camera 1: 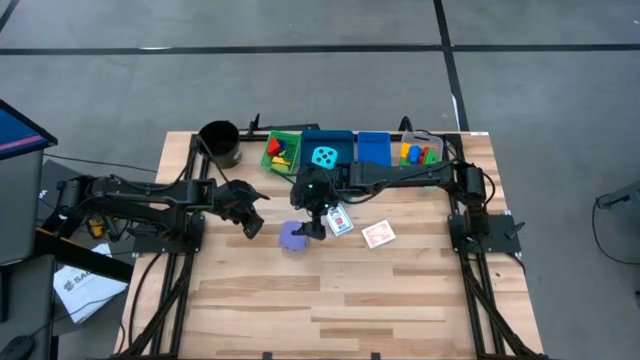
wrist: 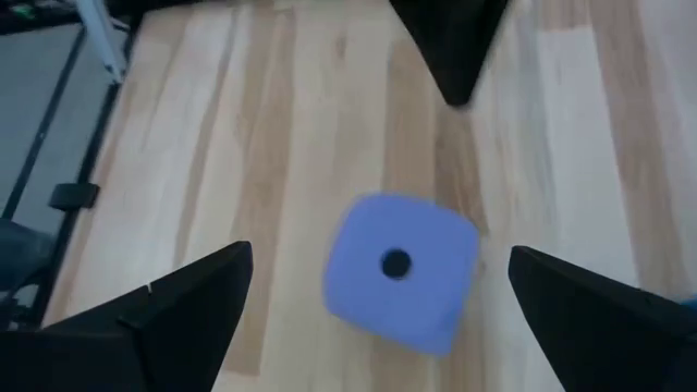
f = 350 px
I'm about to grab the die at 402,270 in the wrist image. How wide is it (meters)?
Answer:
0.077
